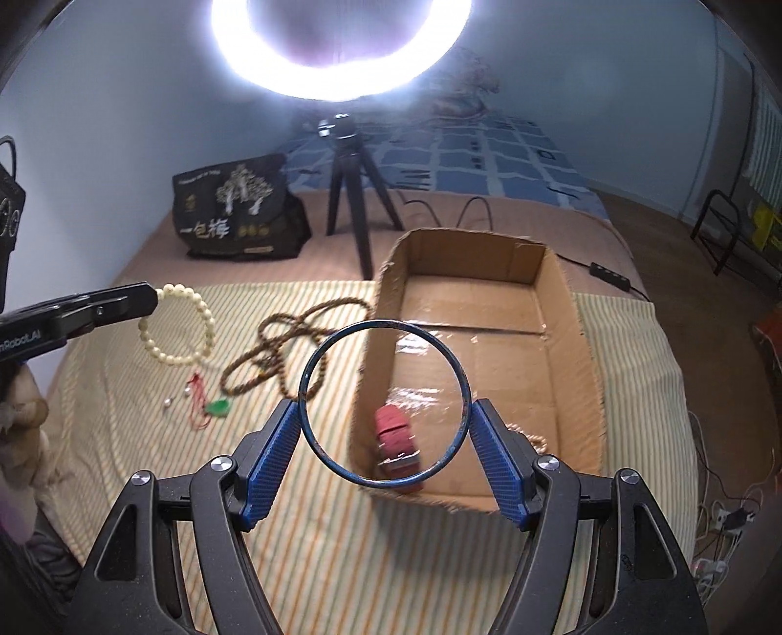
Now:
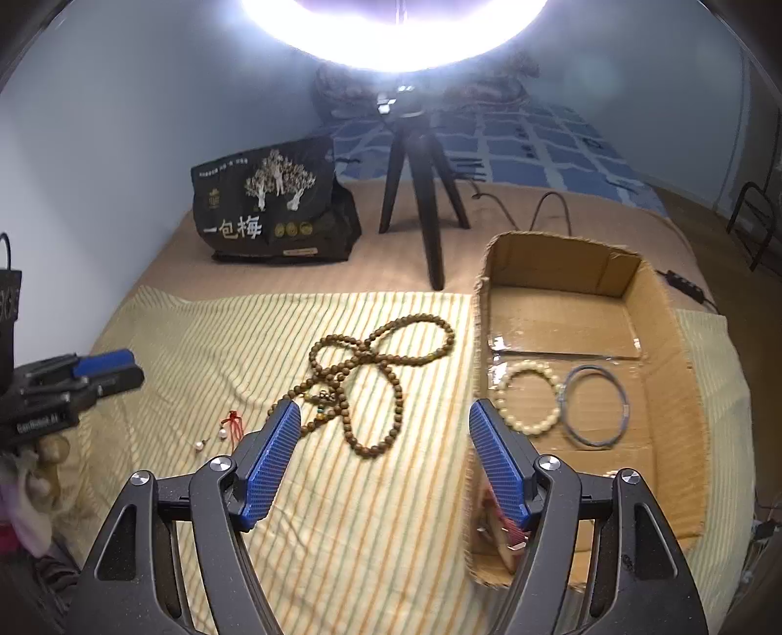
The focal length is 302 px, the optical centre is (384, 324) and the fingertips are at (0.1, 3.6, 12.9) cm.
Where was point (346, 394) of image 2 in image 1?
[283, 357]
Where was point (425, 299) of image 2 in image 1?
[354, 286]
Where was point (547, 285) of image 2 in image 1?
[460, 274]
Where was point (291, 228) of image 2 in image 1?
[252, 230]
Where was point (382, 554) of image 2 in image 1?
[303, 483]
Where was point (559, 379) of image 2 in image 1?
[461, 347]
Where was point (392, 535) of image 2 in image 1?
[311, 467]
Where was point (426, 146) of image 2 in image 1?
[357, 163]
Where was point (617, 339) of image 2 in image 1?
[522, 316]
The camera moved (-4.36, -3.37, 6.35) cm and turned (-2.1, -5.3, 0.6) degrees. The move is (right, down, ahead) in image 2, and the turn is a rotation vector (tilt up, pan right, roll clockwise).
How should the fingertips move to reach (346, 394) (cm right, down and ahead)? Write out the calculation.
In image 1: (283, 357)
Lens distortion: small
Corrected for the turn = (283, 357) rotated by (2.1, 5.3, -0.6) degrees = (314, 346)
Shift in y = 346 − 394 = -48 px
Pixels from centre = 346 − 324 = 22 px
Depth = (focal length × move down − pixels from centre × move ahead) ÷ shift = (302 × (-3.37) − 22 × 6.35) ÷ (-48) = (-1017.74 − 139.7) ÷ (-48) = -1157.44 ÷ (-48) = 24.1 cm
Right of the camera ≈ -3.2 cm
Down from the camera ≈ 5.7 cm
Offset = (right, down, depth) − fingertips = (-3.2, 5.7, 24.1) − (0.1, 3.6, 12.9) = (-3.3, 2.1, 11.2) cm
Between the fingers? no
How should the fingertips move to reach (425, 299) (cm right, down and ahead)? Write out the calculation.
In image 1: (354, 286)
Lens distortion: small
Corrected for the turn = (354, 286) rotated by (2.1, 5.3, -0.6) degrees = (381, 275)
Shift in x = 381 − 425 = -44 px
Pixels from centre = 381 − 384 = -3 px
Depth = (focal length × move right − pixels from centre × move ahead) ÷ shift = (302 × (-4.36) − (-3) × 6.35) ÷ (-44) = (-1316.72 − (-19.05)) ÷ (-44) = -1297.67 ÷ (-44) = 29.5 cm
Right of the camera = (x − centre x) × depth ÷ focal length = (425 − 384) × 29.5 ÷ 302 = 4.0 cm
Down from the camera = (y − centre y) × depth ÷ focal length = (299 − 324) × 29.5 ÷ 302 = -2.4 cm
Offset = (right, down, depth) − fingertips = (4.0, -2.4, 29.5) − (0.1, 3.6, 12.9) = (3.9, -6.0, 16.6) cm
Between the fingers? no
